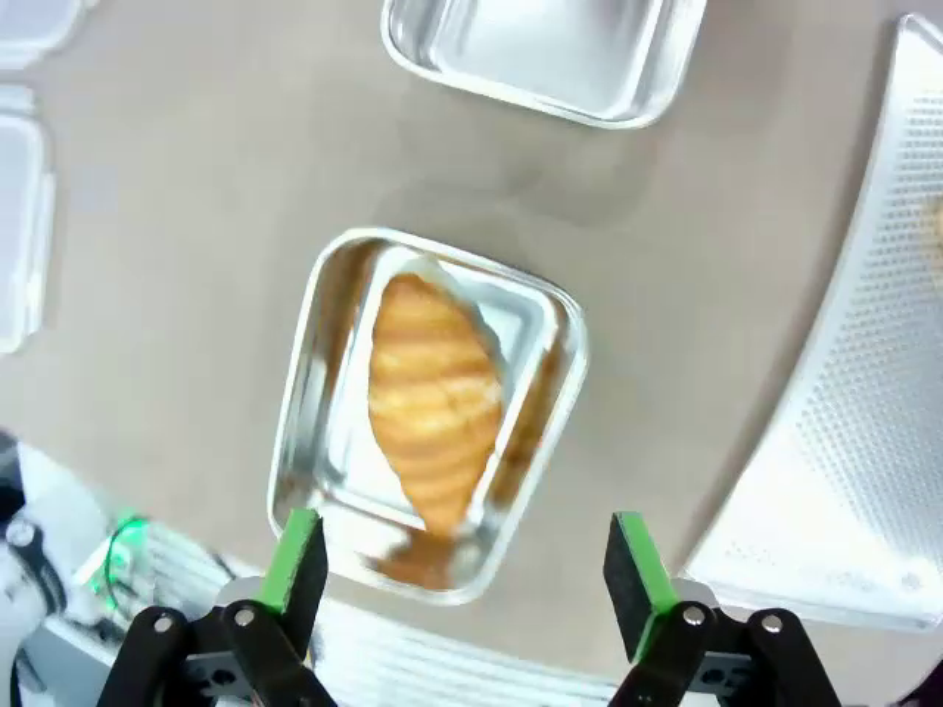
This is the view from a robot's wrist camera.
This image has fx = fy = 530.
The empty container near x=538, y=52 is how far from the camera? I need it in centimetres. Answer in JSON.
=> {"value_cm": 23.2}
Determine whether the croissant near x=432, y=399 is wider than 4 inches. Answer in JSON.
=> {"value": false}
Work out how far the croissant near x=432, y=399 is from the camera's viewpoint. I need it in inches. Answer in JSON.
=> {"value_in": 10.0}
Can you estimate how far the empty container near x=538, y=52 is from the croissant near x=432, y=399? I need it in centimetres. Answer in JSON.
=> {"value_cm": 18.1}
